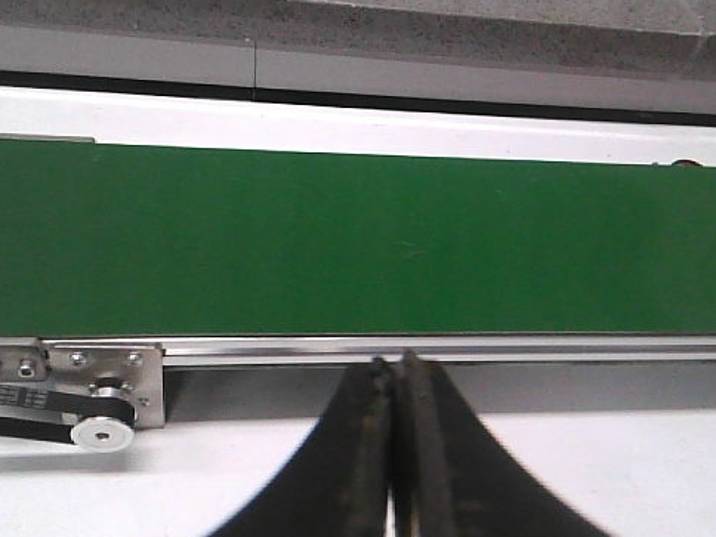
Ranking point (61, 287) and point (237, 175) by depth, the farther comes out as point (237, 175).
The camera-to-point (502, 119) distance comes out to 64 centimeters.
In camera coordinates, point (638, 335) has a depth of 38 centimeters.
